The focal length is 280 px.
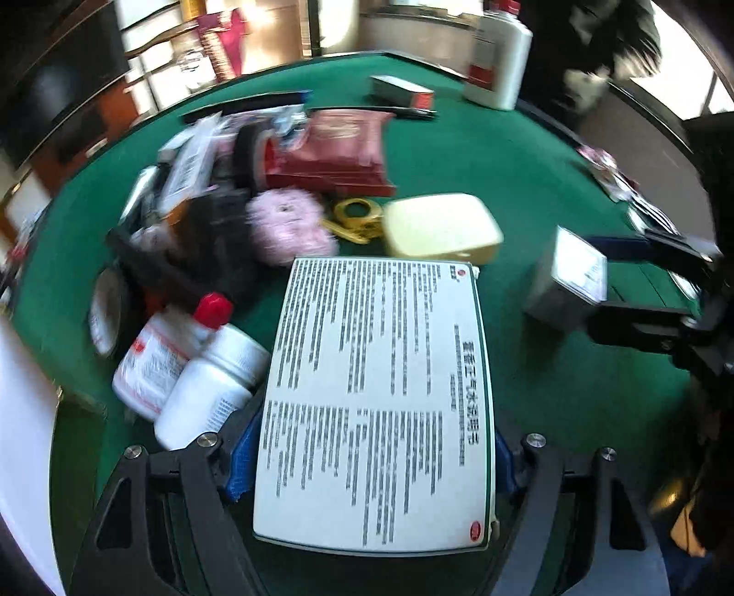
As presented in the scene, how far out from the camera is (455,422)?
0.248 ft

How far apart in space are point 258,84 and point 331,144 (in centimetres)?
38.6

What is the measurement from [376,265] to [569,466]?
0.098m

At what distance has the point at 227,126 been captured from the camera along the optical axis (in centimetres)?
17.1

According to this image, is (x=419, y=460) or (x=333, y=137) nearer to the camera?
(x=419, y=460)

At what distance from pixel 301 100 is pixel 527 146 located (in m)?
0.229

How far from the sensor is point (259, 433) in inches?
3.17

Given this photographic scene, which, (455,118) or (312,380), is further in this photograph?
(455,118)

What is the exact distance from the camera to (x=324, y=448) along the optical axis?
0.072 metres

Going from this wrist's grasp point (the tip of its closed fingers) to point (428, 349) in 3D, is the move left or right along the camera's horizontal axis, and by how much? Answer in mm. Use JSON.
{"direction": "right", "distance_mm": 20}

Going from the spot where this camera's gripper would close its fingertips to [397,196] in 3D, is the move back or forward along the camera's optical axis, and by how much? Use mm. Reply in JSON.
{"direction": "forward", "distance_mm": 43}

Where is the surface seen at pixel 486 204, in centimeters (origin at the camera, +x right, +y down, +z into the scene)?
(8.2, -7.3, 17.2)

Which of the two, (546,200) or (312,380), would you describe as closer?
(312,380)

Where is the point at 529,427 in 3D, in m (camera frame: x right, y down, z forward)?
(0.074, 0.053, 0.106)

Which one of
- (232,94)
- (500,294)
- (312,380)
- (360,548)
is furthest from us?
(232,94)

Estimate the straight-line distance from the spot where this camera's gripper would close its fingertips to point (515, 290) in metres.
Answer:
0.093

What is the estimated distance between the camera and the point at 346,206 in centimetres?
16.4

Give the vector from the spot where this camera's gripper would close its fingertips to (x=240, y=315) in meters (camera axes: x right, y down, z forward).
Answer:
(-0.065, -0.033, 0.003)

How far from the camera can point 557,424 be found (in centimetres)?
10.6

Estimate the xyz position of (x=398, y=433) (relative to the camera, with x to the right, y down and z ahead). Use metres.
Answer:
(0.009, 0.035, 0.074)

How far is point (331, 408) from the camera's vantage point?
0.079 m

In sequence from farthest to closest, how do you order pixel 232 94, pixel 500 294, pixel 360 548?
pixel 232 94
pixel 500 294
pixel 360 548

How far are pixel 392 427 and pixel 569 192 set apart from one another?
9.92 inches

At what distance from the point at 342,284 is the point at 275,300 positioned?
0.168 feet

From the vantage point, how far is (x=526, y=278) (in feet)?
0.469

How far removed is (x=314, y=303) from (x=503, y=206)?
15.2 cm

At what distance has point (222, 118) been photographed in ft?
0.608
